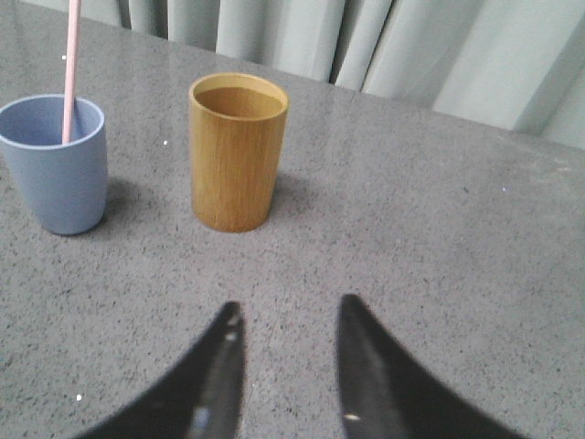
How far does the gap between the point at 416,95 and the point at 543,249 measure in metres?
0.322

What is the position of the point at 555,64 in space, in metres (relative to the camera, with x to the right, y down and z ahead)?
(0.355, -0.193, 0.606)

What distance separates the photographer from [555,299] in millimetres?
436

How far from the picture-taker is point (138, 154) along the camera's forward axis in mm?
502

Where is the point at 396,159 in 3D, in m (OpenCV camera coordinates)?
(0.136, -0.063, 0.576)

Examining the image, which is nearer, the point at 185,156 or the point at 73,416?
the point at 73,416

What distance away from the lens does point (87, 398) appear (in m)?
0.301

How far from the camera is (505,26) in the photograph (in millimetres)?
615

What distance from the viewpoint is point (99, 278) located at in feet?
1.220

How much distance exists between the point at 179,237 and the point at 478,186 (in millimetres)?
368

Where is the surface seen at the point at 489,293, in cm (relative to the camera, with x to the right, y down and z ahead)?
(18.9, 8.0, 42.9)

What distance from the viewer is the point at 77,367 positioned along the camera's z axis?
31.5cm

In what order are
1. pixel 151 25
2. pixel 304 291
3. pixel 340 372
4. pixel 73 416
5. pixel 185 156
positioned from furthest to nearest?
1. pixel 151 25
2. pixel 185 156
3. pixel 304 291
4. pixel 73 416
5. pixel 340 372

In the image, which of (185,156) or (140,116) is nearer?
(185,156)

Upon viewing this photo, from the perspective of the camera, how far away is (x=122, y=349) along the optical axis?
0.330 m

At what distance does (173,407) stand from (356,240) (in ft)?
1.290

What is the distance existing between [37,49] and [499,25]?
2.101 feet

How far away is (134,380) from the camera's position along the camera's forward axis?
315 millimetres

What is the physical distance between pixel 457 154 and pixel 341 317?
558mm

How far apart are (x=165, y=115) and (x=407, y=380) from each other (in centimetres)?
54.1

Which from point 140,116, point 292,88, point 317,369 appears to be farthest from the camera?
point 292,88

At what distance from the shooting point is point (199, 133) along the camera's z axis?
0.361m

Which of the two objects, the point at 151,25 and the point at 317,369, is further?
the point at 151,25
